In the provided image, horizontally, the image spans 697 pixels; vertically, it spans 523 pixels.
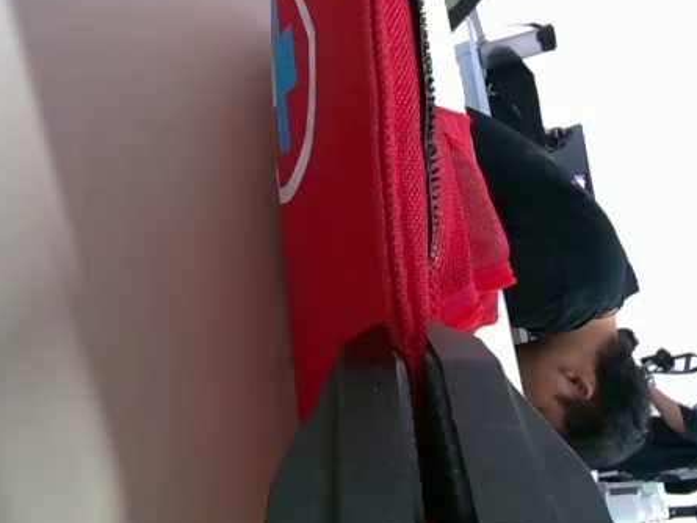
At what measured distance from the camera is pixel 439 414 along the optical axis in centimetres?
7.0

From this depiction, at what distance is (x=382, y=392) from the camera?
0.232ft

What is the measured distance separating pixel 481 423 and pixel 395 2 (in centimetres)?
6.0

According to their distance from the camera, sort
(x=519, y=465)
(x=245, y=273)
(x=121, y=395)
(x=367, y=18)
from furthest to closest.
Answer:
(x=245, y=273) > (x=121, y=395) > (x=367, y=18) > (x=519, y=465)

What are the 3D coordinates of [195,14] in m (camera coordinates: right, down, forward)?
(-0.040, -0.063, 0.161)

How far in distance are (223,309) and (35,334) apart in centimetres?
5.3

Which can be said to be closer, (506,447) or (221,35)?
(506,447)

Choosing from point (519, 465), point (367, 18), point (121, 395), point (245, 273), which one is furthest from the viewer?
point (245, 273)

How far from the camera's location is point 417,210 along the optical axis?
85 millimetres

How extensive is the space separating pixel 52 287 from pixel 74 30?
51mm

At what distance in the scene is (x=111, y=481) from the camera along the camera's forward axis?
103 mm

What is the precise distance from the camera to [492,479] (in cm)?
6.0

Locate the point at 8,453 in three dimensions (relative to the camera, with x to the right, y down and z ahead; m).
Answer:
(-0.049, 0.028, 0.086)

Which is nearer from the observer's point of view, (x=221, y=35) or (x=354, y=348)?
(x=354, y=348)

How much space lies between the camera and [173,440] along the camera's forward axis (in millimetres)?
119

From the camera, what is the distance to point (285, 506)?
61 millimetres

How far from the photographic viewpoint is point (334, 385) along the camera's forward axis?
2.88 inches

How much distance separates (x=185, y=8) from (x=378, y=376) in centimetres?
12.3

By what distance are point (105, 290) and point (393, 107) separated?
6.2cm

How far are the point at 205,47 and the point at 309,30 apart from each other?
0.06 meters

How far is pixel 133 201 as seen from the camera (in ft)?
0.40

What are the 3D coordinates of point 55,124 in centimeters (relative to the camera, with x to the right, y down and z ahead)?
(-5.1, -2.4, 10.8)

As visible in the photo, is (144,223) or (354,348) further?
(144,223)
